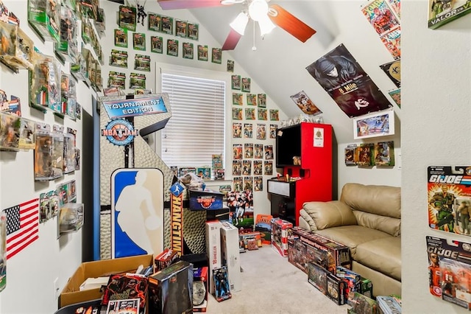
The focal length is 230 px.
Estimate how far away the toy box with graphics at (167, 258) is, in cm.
183.3
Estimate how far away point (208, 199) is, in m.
2.125
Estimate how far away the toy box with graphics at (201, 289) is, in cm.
189.5
